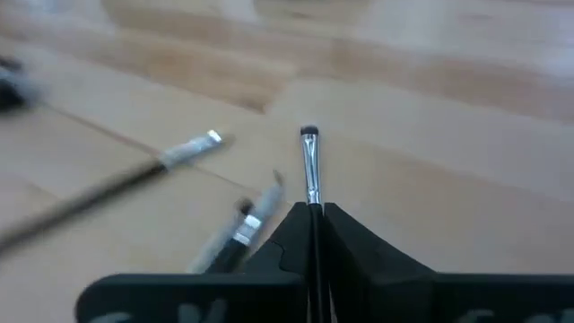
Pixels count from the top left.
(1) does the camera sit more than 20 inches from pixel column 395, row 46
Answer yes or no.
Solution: no
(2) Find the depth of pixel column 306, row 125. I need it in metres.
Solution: 0.151 metres
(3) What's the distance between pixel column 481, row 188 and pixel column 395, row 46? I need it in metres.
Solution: 0.104 metres
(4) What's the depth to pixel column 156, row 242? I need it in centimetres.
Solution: 12.4 centimetres
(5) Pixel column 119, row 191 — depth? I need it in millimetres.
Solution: 142 millimetres
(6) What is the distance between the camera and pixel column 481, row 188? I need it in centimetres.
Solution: 11.7 centimetres
